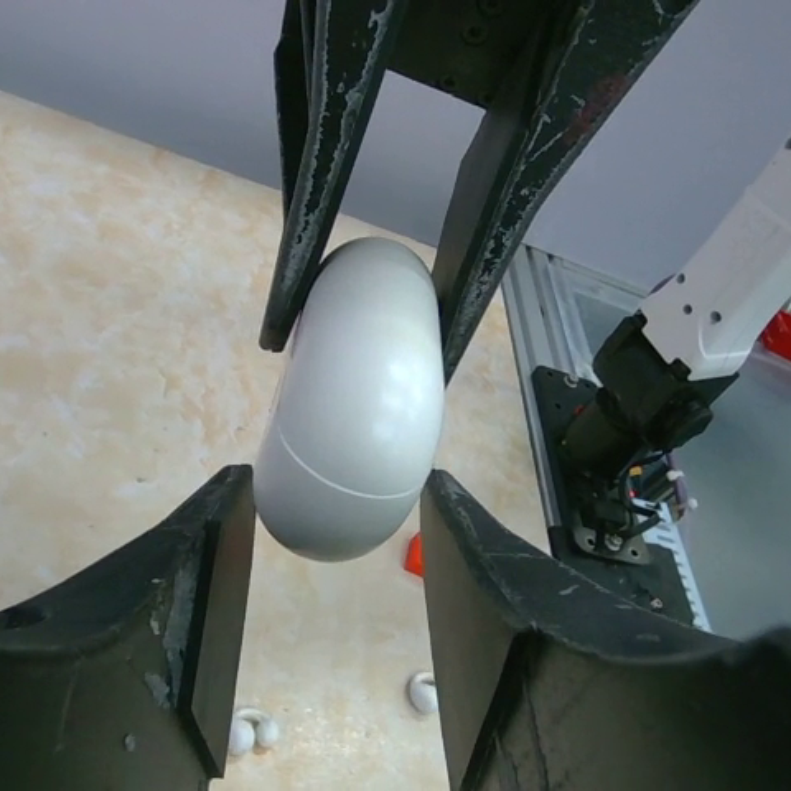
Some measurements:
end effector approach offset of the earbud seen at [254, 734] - 0.8 in
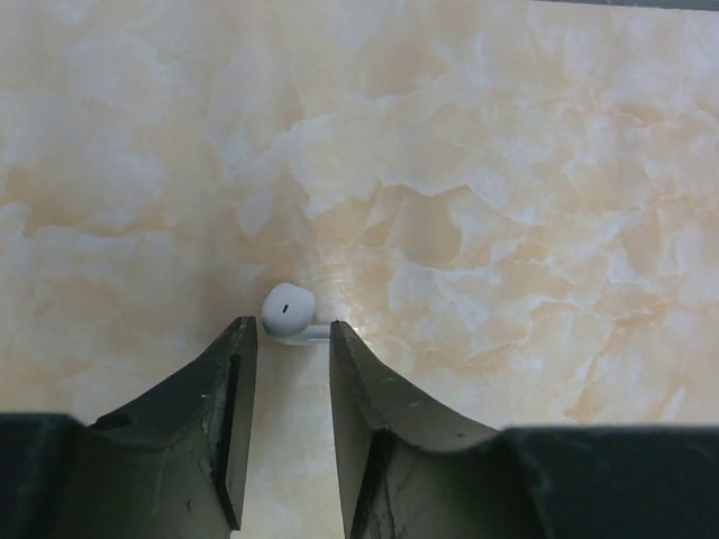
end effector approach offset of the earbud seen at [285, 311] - 0.3 in
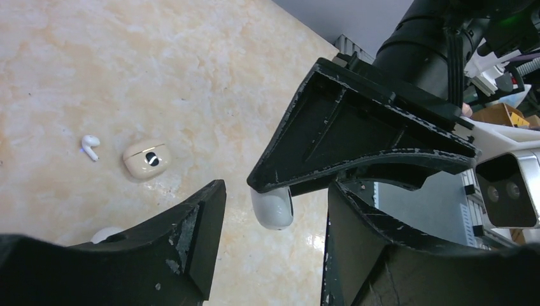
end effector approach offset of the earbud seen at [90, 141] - 5.4 in
